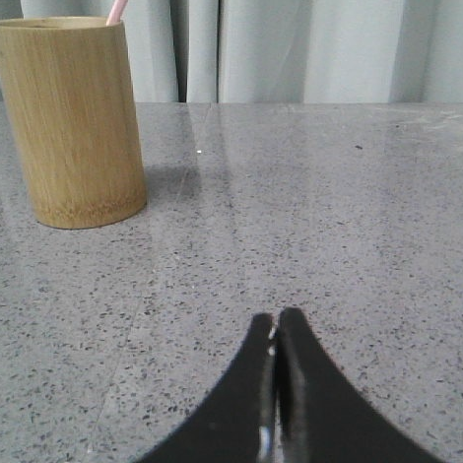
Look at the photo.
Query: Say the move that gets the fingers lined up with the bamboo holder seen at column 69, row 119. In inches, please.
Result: 5.1 inches to the left, then 0.8 inches up
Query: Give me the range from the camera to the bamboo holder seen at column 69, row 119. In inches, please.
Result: 11.6 inches
